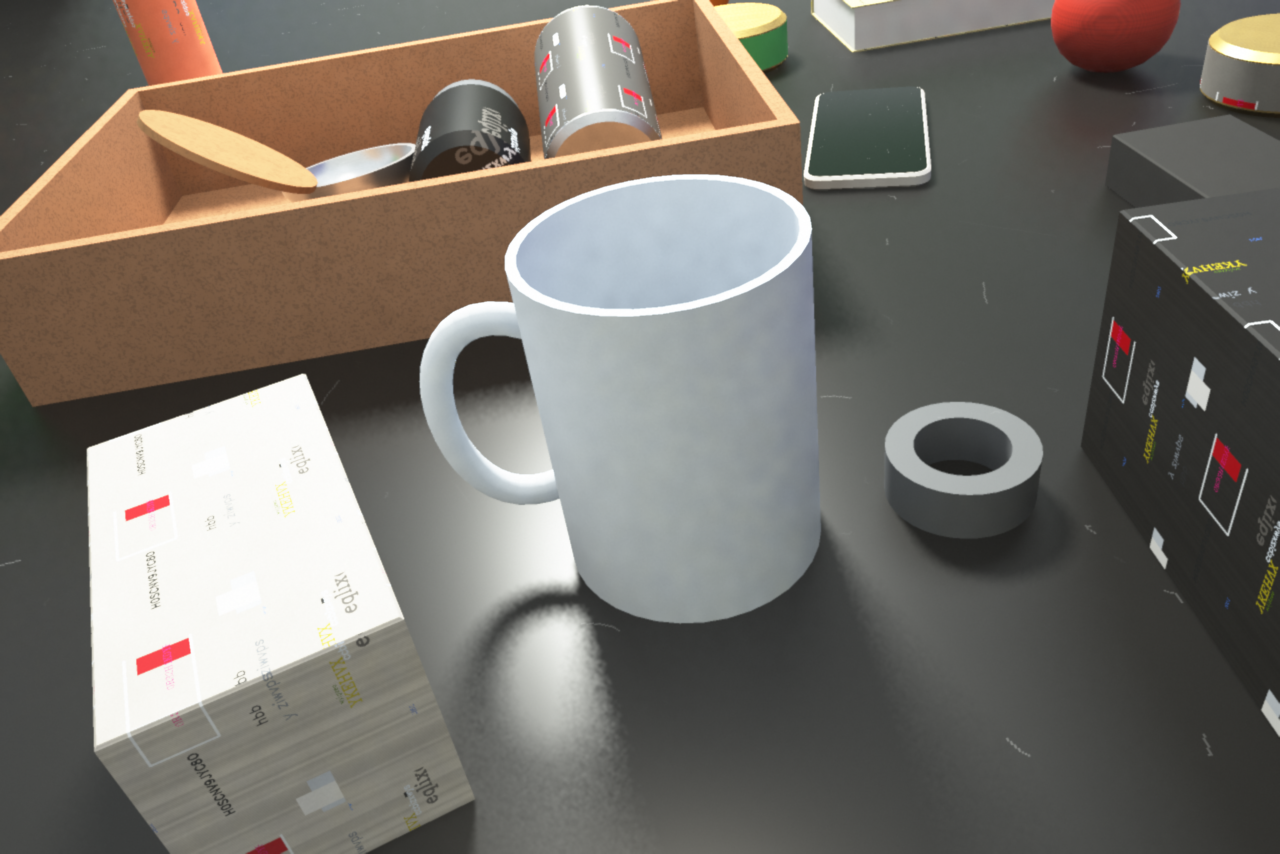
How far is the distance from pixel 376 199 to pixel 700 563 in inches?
9.51

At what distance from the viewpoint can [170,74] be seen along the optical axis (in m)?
0.724

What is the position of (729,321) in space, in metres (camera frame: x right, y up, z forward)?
(0.023, 0.027, 0.252)

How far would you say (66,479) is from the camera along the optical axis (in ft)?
1.391

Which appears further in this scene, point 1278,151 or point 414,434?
point 1278,151

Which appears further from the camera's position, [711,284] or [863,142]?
[863,142]

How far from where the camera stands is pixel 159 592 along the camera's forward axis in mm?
246

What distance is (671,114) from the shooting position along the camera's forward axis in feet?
2.240

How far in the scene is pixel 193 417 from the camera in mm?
310

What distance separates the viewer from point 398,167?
556mm

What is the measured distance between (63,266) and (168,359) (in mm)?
60

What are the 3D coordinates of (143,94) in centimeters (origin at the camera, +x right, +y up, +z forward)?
(-32.1, 21.5, 64.0)

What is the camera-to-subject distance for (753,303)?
253mm

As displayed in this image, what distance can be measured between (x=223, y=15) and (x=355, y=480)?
1000 mm

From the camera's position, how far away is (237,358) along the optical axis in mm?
476

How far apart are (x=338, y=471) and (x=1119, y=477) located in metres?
0.247

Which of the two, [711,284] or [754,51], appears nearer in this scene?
[711,284]
